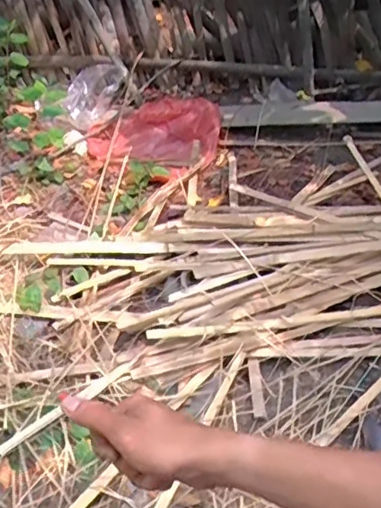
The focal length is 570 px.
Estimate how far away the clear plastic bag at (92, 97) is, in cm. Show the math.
Opposite edges: (109, 63), (79, 129)
Actual span ≈ 22.4 cm
Span in the image = √((109 - 79)² + (129 - 63)²) = 72 px
Distance = focal length · actual span / span in the image = 570 · 22.4 / 72 = 177.3 cm
